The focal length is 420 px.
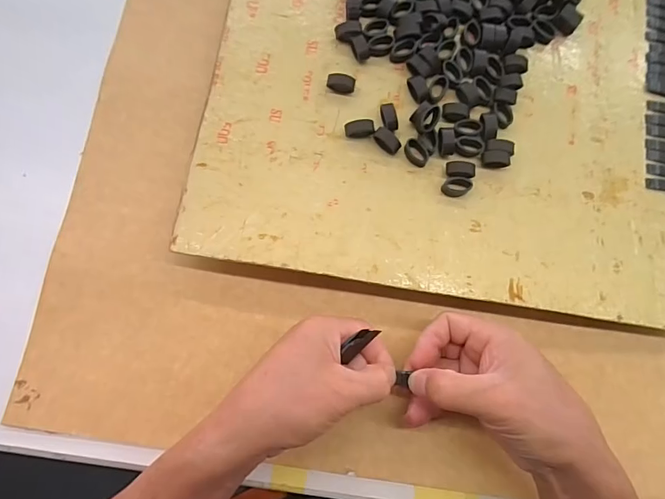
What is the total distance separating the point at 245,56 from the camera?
0.34m

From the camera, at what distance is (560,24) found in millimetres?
352

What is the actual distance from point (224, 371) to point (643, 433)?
31.3cm

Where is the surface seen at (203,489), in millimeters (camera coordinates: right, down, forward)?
(-73, 135, 239)

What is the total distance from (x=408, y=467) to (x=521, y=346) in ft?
0.40

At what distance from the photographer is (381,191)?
1.065 ft

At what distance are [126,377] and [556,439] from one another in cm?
28.5

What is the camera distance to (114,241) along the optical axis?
1.062 feet

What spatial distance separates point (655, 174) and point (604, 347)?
146mm

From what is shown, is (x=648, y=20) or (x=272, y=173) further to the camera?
(x=648, y=20)

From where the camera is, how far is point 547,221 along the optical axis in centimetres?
32.8

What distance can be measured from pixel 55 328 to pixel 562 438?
1.120 feet

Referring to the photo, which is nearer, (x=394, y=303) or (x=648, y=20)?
(x=394, y=303)

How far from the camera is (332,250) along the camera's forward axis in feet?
1.01

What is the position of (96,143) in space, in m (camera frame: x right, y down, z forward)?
(-0.188, -0.084, 0.337)

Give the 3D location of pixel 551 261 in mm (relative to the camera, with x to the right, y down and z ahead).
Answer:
(164, 9, 319)

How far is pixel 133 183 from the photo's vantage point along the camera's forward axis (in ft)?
1.10

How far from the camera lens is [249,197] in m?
0.31

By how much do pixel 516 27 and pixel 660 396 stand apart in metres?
0.31

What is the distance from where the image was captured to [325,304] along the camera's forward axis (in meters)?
0.32
